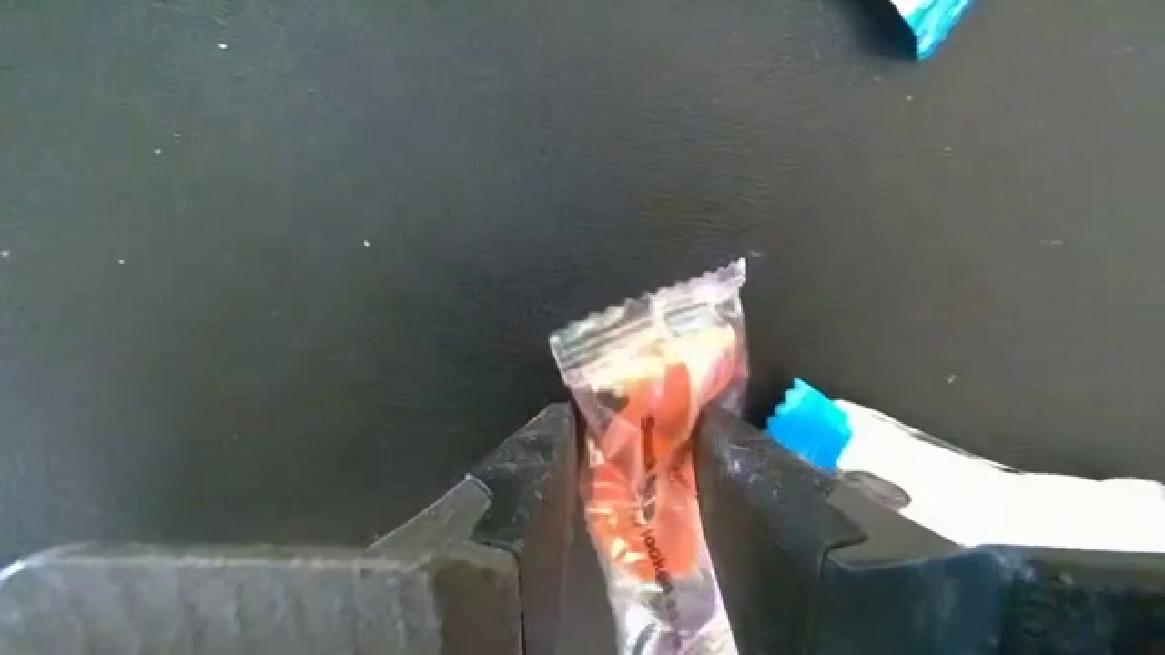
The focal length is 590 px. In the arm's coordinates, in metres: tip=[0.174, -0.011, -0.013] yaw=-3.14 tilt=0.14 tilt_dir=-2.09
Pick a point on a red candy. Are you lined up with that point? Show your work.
Red candy: at (650, 428)
Where the gripper would land: (640, 434)
Offset right in the image ≈ 0.000 m
Offset up in the image ≈ 0.005 m
Image right, in the arm's axes = (cos(yaw), sin(yaw)) = (cos(-3.14), sin(-3.14)) = (-1.000, -0.002)
Image up, in the arm's axes = (-sin(yaw), cos(yaw)) = (0.002, -1.000)
Move = offset right × image right + offset up × image up = 0.000 × (-1.000, -0.002) + 0.005 × (0.002, -1.000) = (0.000, -0.005) m
Target = tip + move = (0.174, -0.011) + (0.000, -0.005) = (0.174, -0.016) m
Distance to move = √(0.000² + (-0.005)²) = 0.005 m
Lined up (within 0.02 m)? 0.005 < 0.02, so yes
